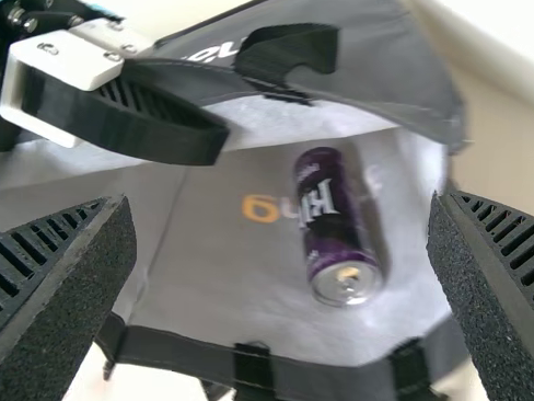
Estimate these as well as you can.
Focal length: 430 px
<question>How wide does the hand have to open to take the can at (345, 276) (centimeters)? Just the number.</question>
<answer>5.1</answer>
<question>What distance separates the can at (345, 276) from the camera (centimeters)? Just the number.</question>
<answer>32.9</answer>
